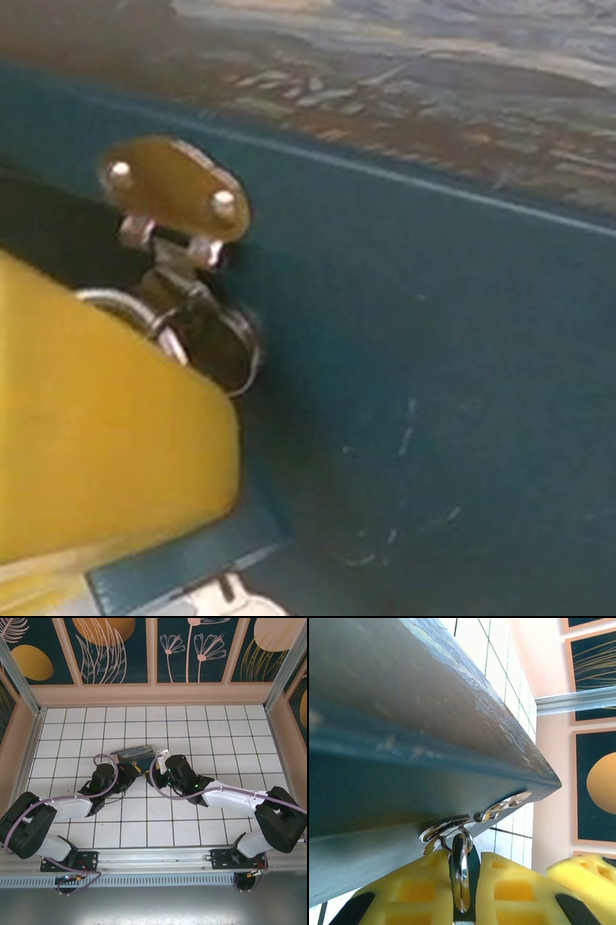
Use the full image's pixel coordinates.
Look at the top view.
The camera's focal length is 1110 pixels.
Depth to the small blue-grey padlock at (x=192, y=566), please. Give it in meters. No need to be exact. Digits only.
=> 0.13
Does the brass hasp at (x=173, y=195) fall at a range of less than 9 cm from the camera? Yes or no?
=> no
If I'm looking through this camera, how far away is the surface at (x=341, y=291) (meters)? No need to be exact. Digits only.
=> 0.13
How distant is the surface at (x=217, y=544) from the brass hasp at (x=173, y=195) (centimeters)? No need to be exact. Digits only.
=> 4
